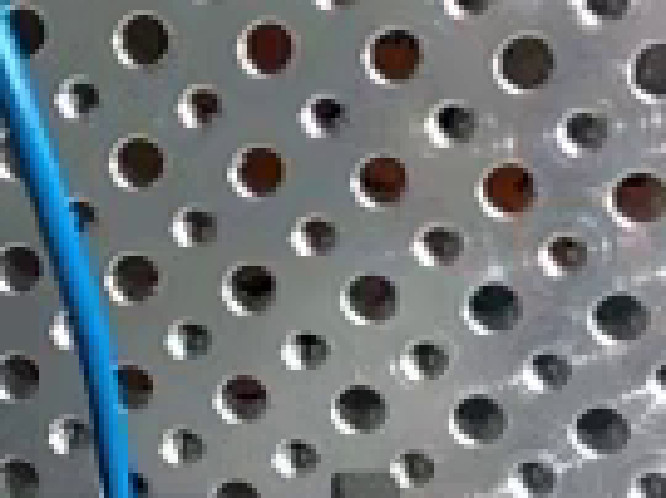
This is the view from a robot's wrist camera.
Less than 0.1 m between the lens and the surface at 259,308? Nope
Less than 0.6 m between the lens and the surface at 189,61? Yep
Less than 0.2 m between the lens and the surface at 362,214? Nope
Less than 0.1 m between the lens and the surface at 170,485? Nope
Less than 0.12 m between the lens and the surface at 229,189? Nope
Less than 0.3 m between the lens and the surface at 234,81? Yep
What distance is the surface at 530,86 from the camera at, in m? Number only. 0.244
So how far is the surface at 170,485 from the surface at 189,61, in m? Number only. 0.075
